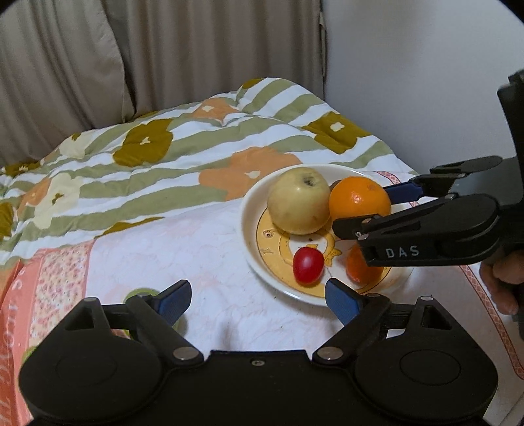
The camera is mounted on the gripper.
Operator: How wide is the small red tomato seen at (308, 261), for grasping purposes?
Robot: That'd be about 0.029 meters.
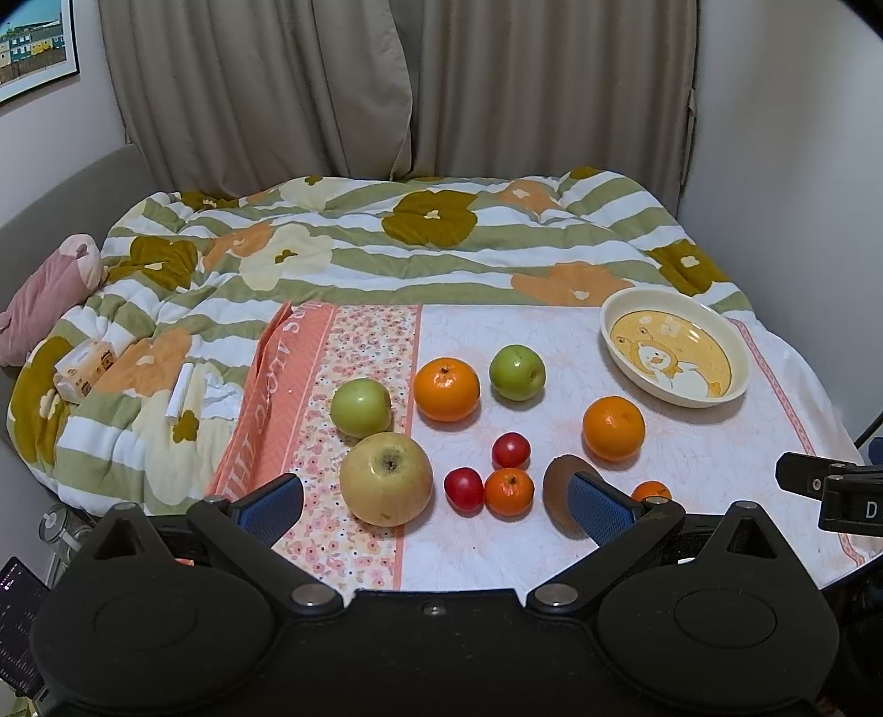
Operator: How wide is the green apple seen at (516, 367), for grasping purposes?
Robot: That'd be about 0.054 meters.
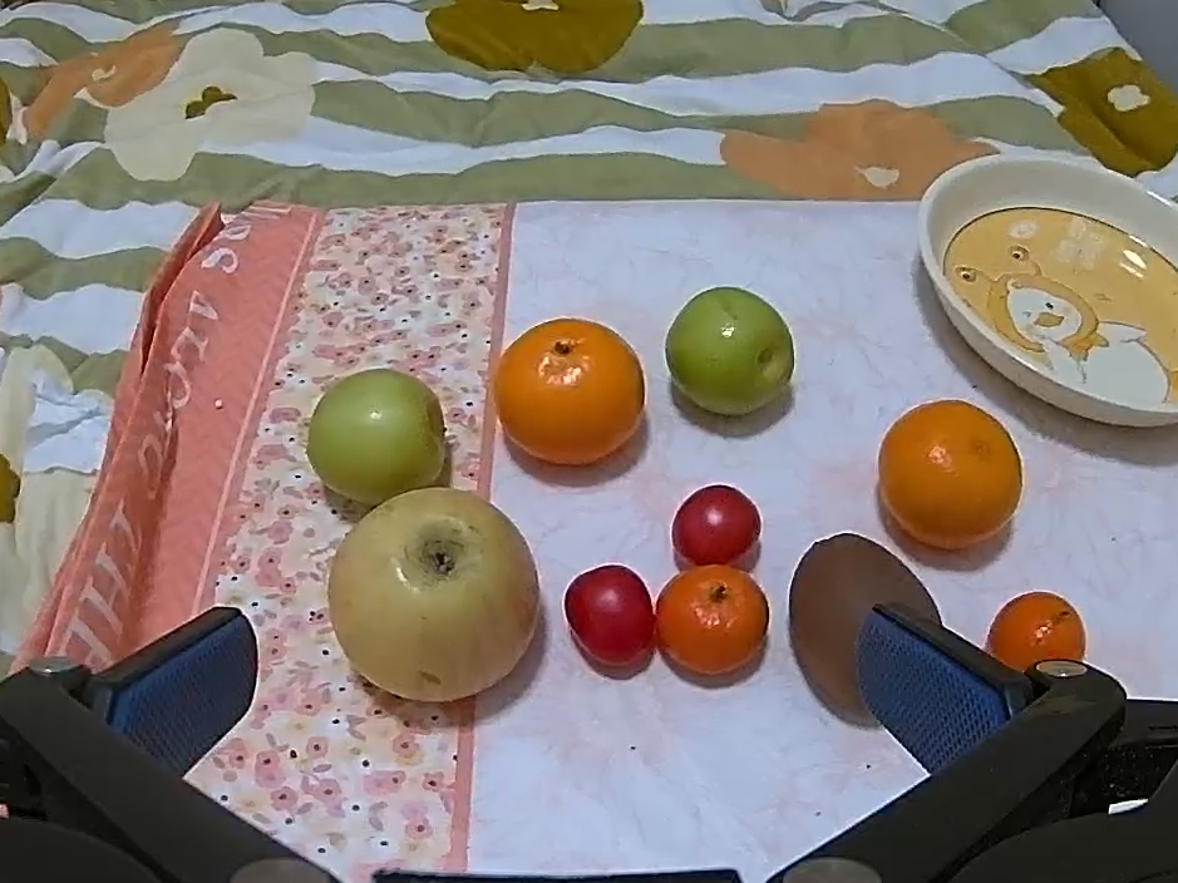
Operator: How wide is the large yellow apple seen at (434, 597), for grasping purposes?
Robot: That'd be about 0.069 meters.
